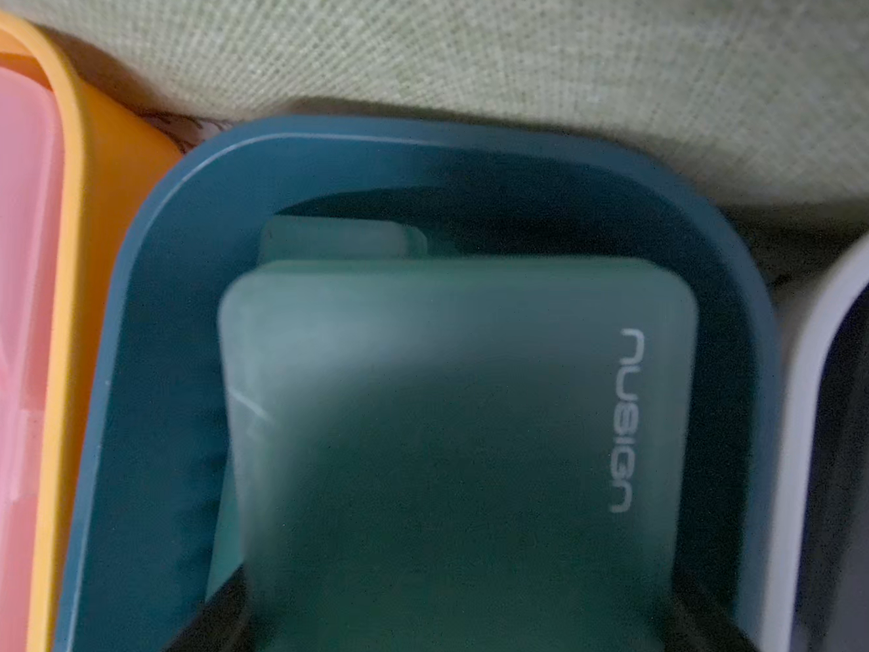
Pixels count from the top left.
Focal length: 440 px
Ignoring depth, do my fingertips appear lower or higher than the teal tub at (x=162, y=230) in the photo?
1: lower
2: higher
1
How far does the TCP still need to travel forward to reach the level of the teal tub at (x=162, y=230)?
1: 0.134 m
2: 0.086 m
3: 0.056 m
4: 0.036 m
3
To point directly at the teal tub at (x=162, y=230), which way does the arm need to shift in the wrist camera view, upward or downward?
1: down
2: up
2
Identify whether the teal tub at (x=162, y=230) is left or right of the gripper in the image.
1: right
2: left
2
